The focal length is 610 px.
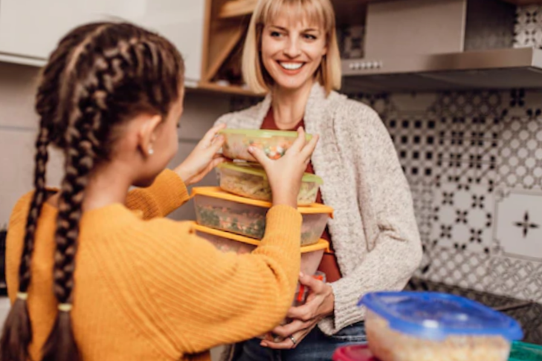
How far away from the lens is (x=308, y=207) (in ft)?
3.49

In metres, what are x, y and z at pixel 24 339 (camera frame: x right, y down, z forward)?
(-0.32, 0.20, 0.78)

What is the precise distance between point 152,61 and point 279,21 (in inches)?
27.2

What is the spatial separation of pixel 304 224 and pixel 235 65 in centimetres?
165

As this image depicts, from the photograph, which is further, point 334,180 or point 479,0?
point 479,0

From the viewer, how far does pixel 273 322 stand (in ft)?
2.71

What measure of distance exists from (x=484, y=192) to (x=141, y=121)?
1.50m

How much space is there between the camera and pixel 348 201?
133cm

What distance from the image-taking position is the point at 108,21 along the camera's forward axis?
857 mm

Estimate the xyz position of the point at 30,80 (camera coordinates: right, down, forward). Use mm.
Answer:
(-876, -365, 2225)

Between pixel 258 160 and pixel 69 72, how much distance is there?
0.35 meters

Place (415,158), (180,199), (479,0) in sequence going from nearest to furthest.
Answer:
(180,199) < (479,0) < (415,158)

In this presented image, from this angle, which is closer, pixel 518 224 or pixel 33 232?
pixel 33 232

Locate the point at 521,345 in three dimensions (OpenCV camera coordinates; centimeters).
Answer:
(38, 25, 93)

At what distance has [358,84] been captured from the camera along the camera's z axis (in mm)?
2029

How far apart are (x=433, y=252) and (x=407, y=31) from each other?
2.48 ft

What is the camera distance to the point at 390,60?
1743 mm

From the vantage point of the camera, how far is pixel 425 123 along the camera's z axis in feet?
7.03

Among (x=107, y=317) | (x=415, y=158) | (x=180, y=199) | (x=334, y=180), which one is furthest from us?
(x=415, y=158)

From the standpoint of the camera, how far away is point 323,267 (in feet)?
4.38

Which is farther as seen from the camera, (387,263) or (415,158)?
(415,158)

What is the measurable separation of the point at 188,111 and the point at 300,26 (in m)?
1.39

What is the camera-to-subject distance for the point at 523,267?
6.32ft
